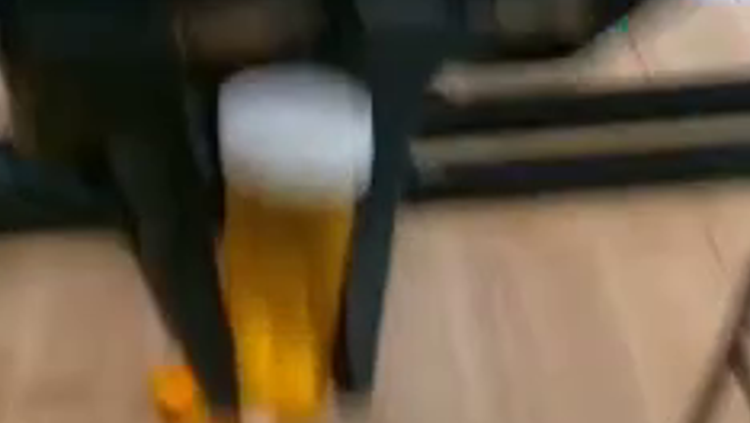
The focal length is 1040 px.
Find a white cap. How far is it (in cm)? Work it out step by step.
Pixel: (293, 107)
Edge pixels: (219, 134), (370, 134)
Size in pixels = 370 − 219 = 151 px
Real size ≈ 2.6 cm
Distance = focal length × real size / size in pixels = 1040 × 2.6 / 151 = 17.9 cm
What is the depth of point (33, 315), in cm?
56.5
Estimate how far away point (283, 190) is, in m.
0.180
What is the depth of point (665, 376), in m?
0.501
